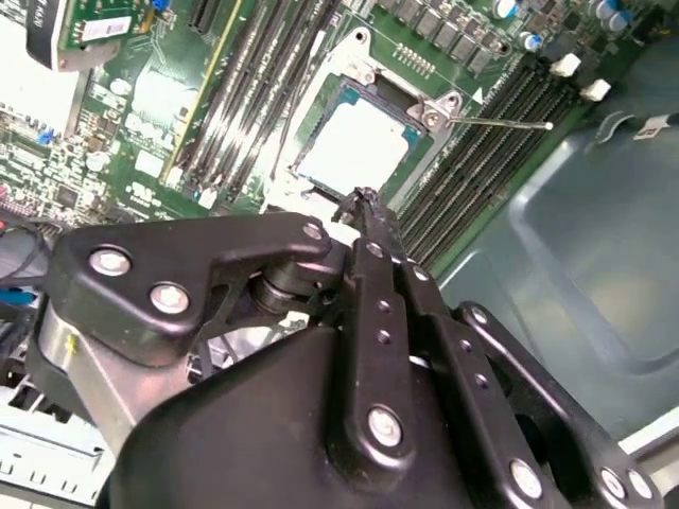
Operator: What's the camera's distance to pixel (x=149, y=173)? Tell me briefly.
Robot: Depth: 23.8 centimeters.
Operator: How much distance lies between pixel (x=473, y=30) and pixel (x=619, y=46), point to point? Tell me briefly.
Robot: It's about 7.2 centimeters.
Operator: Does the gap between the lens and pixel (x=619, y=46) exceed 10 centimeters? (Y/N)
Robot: Y
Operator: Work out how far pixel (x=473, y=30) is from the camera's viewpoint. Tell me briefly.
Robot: That's 19.7 centimeters.
